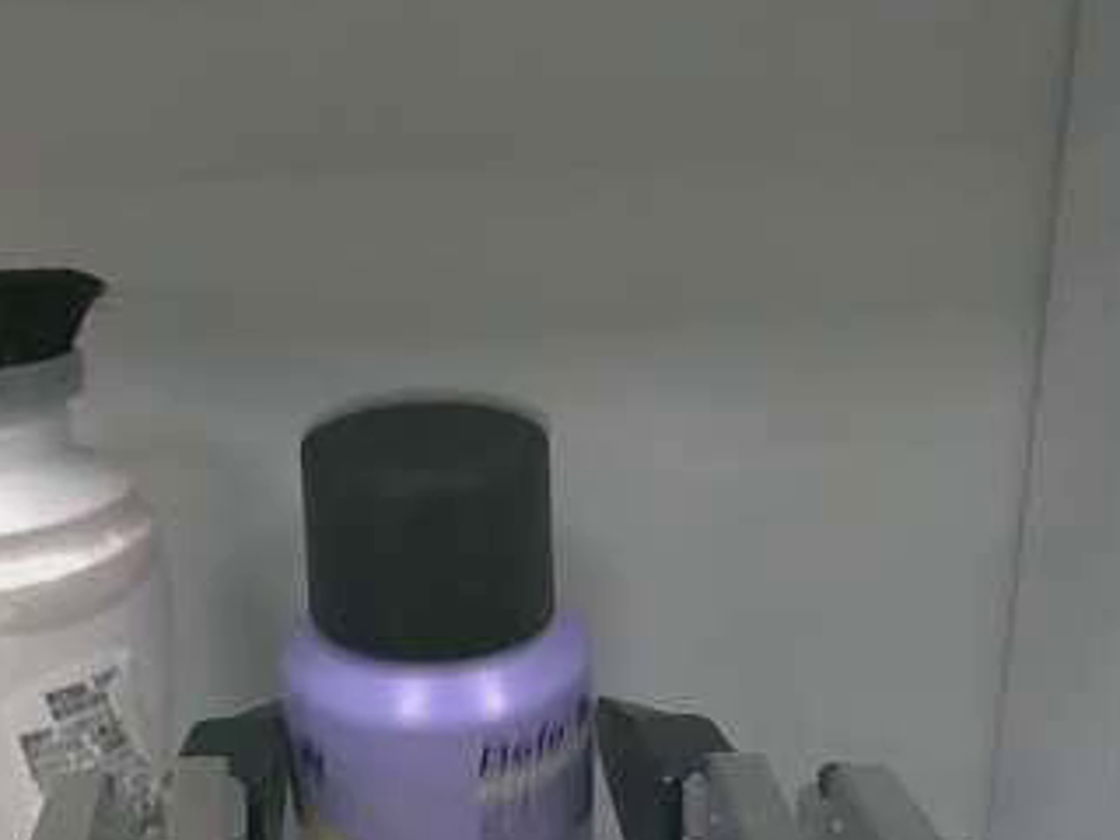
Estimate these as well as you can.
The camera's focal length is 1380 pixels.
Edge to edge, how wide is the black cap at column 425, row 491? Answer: 3.4 centimeters
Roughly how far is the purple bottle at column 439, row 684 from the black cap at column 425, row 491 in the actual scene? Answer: 2.6 centimeters
